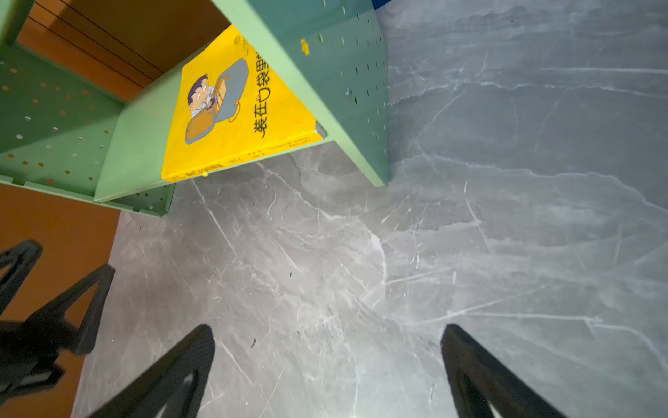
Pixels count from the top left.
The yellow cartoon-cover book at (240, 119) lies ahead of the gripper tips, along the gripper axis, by 0.16 m.
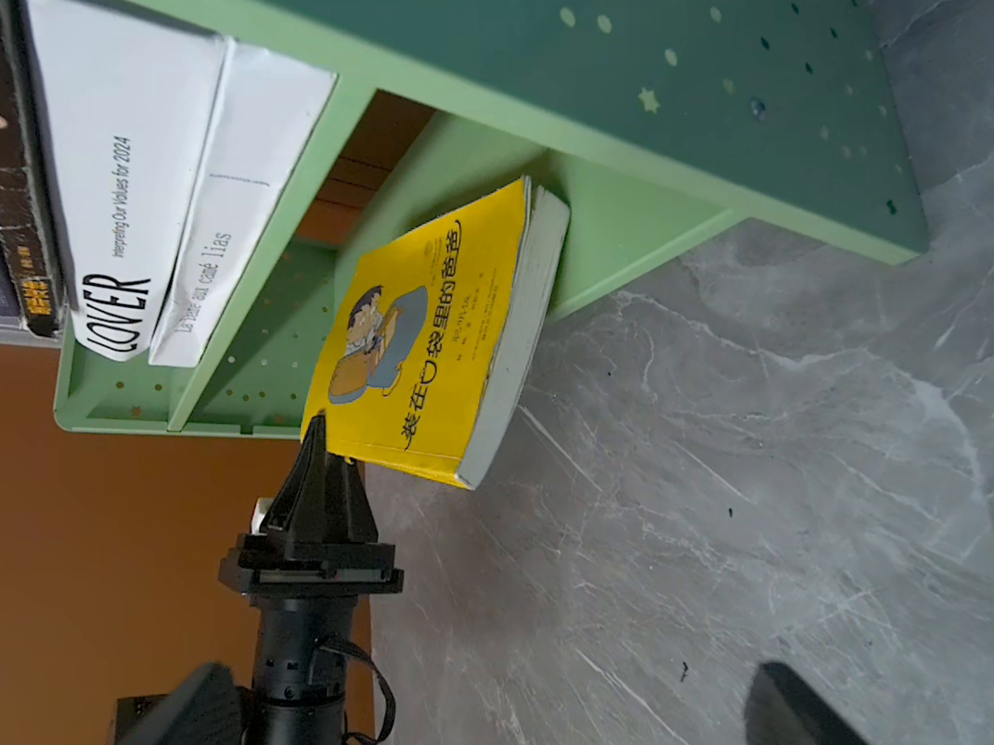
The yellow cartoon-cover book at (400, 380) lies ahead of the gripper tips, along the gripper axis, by 0.25 m.
